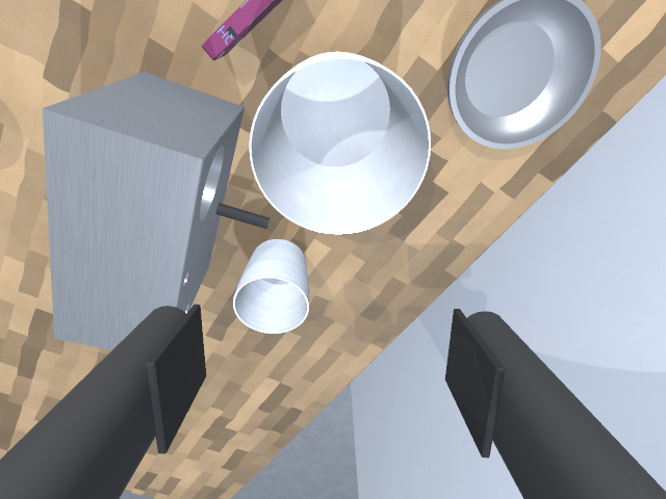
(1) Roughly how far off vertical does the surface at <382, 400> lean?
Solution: 0°
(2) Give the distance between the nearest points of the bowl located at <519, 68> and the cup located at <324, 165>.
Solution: 0.029 metres
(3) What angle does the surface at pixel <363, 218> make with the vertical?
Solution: 2°
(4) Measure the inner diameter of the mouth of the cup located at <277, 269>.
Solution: 0.051 metres
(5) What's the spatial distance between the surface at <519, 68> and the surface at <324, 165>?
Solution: 0.137 metres
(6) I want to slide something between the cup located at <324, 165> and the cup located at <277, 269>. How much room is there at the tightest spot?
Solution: 0.060 metres
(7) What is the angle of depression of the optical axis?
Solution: 57°
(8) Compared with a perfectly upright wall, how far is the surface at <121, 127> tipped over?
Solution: 1°
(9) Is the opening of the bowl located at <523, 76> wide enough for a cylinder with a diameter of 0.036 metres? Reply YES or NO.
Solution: YES
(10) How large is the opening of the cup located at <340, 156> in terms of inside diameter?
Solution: 0.083 metres
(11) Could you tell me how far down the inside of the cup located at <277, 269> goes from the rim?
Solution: 0.052 metres
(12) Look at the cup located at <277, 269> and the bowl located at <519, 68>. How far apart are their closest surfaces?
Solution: 0.144 metres
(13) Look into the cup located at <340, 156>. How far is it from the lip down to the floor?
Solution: 0.082 metres
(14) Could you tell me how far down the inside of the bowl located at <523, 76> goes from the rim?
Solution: 0.020 metres
